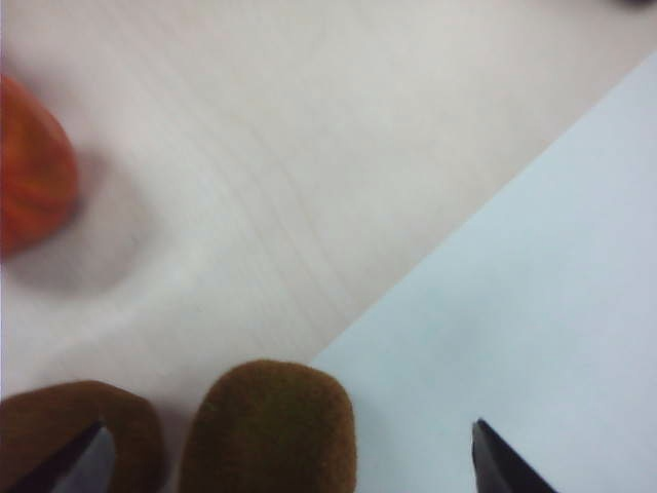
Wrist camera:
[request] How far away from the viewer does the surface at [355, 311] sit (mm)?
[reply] Its depth is about 200 mm.
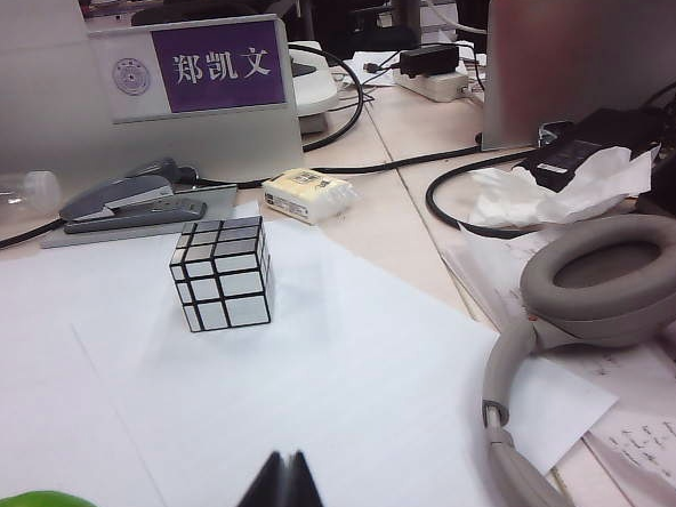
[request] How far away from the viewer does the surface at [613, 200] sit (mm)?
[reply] Its depth is about 379 mm.
